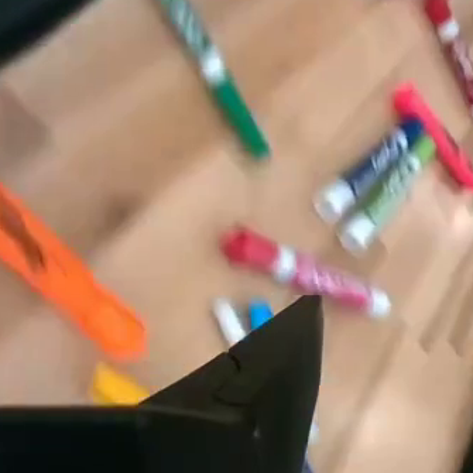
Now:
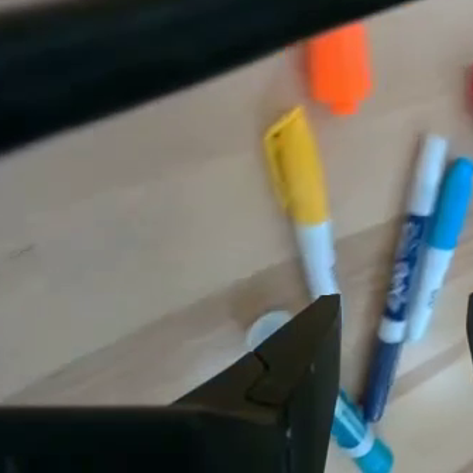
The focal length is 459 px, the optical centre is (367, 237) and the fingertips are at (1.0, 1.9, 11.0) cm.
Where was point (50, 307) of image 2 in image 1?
out of view
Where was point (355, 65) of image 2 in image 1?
[112, 321]
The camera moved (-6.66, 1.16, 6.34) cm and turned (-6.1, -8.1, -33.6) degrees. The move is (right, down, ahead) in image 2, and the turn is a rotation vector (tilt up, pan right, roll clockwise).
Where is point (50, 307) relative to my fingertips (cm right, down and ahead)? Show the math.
Match in image 1: out of view, so can't triangulate
Depth by eye ≈ 12.8 cm
Right of the camera ≈ -9.0 cm
Down from the camera ≈ 2.0 cm
Offset = (right, down, depth) - fingertips = (-9.0, 2.0, 12.8) - (1.0, 1.9, 11.0) = (-10.0, 0.1, 1.8) cm
If I closed now, would that point be between the fingertips? no
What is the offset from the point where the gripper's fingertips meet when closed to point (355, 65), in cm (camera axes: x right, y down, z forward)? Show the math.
Match in image 1: (112, 321)
Lens distortion: small
Without the rotation = (112, 321) rotated by (6.1, 8.1, 33.6) degrees = (198, 143)
Shift in x = 198 - 355 = -157 px
Pixels from centre = 198 - 367 = -169 px
Depth = (focal length * move right - pixels from centre * move ahead) / shift = (459 * (-6.66) - (-169) * 6.34) / (-157) = (-3056.94 - (-1071.46)) / (-157) = -1985.48 / (-157) = 12.6 cm
Right of the camera = (x - centre x) * depth / focal length = (355 - 367) * 12.6 / 459 = -0.3 cm
Down from the camera = (y - centre y) * depth / focal length = (65 - 237) * 12.6 / 459 = -4.7 cm
Offset = (right, down, depth) - fingertips = (-0.3, -4.7, 12.6) - (1.0, 1.9, 11.0) = (-1.3, -6.6, 1.6) cm
If I closed now, would that point be between the fingertips? no
